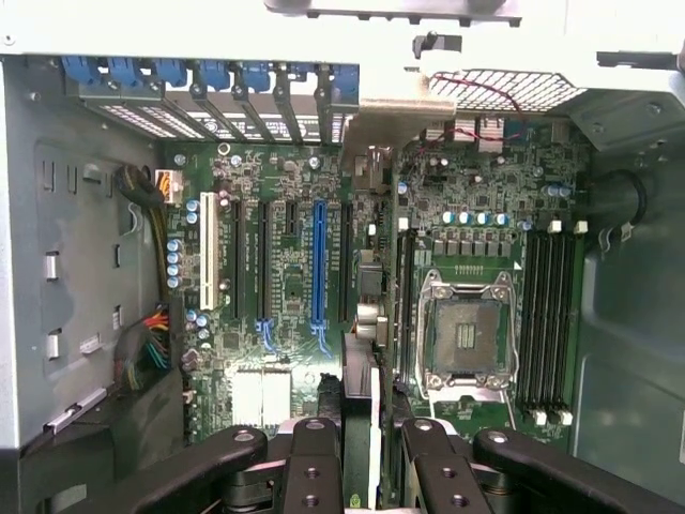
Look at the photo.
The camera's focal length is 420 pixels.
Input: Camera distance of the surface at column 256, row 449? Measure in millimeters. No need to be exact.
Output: 96 mm
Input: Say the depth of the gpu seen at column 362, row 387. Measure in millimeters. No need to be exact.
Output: 133 mm
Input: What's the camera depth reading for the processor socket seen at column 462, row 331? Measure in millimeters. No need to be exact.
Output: 328 mm
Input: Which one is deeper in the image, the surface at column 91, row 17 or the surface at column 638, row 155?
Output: the surface at column 638, row 155
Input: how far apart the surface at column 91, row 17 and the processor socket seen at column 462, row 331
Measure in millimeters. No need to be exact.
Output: 294 mm
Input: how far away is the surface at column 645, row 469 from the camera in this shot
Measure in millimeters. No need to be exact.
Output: 258 mm
